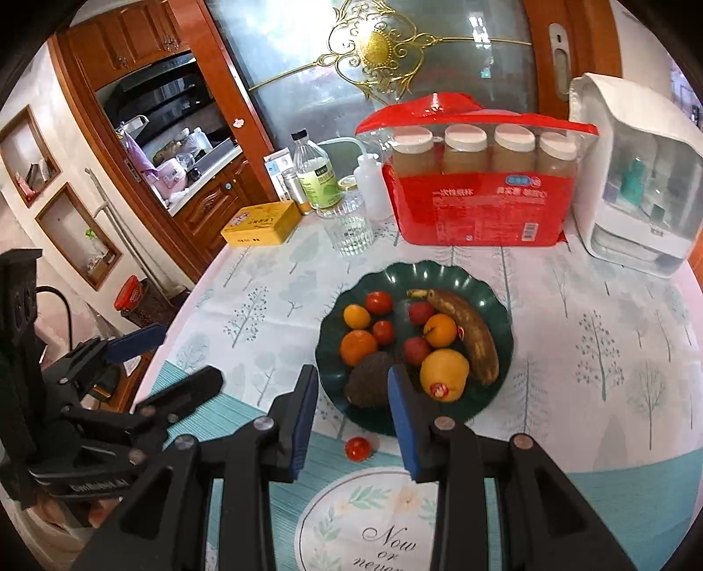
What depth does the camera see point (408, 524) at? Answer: Around 20.4 centimeters
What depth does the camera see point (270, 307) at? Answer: Around 44.9 centimeters
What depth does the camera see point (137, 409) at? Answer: Around 8.7 centimeters
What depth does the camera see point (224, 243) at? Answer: Around 145.7 centimeters
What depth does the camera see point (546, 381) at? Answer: Around 24.8 centimeters
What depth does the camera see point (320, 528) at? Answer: Around 22.0 centimeters
